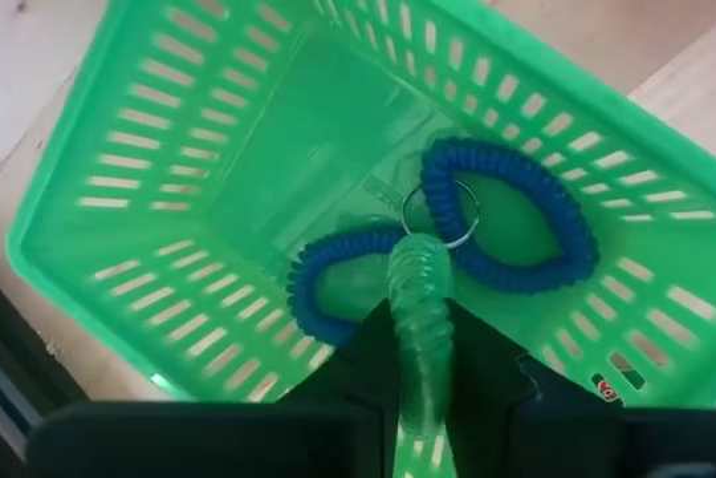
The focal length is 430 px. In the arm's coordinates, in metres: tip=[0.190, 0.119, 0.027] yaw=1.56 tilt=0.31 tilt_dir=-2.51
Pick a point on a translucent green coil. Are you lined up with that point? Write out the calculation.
Translucent green coil: at (420, 319)
Spot straight below the gripper: (425, 288)
Error right in the picture ≈ 0.004 m
Error up in the picture ≈ 0.006 m, after correcting for the viewing angle (in raw pixels, the point is below the landing spot)
Picture right, in the arm's axes = (cos(yaw), sin(yaw)) = (cos(1.56), sin(1.56)) = (0.011, 1.000)
Picture up, in the arm's axes = (-sin(yaw), cos(yaw)) = (-1.000, 0.011)
Move = error right × picture right + error up × picture up = 0.004 × (0.011, 1.000) + 0.006 × (-1.000, 0.011) = (-0.006, 0.004) m
Goal = tip + move = (0.190, 0.119) + (-0.006, 0.004) = (0.184, 0.123) m
Length of the move = √((-0.006)² + 0.004²) = 0.007 m
Lined up (within 0.02 m)? 0.007 < 0.02, so yes
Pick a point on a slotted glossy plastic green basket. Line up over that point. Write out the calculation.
Slotted glossy plastic green basket: at (212, 158)
Spot straight below the gripper: (425, 288)
Error right in the picture ≈ -0.072 m
Error up in the picture ≈ 0.044 m
Picture right, in the arm's axes = (cos(yaw), sin(yaw)) = (cos(1.56), sin(1.56)) = (0.011, 1.000)
Picture up, in the arm's axes = (-sin(yaw), cos(yaw)) = (-1.000, 0.011)
Move = error right × picture right + error up × picture up = -0.072 × (0.011, 1.000) + 0.044 × (-1.000, 0.011) = (-0.045, -0.072) m
Goal = tip + move = (0.190, 0.119) + (-0.045, -0.072) = (0.145, 0.047) m
Length of the move = √((-0.045)² + (-0.072)²) = 0.085 m
Lined up to begin with (within 0.02 m)? 0.085 ≥ 0.02, so no
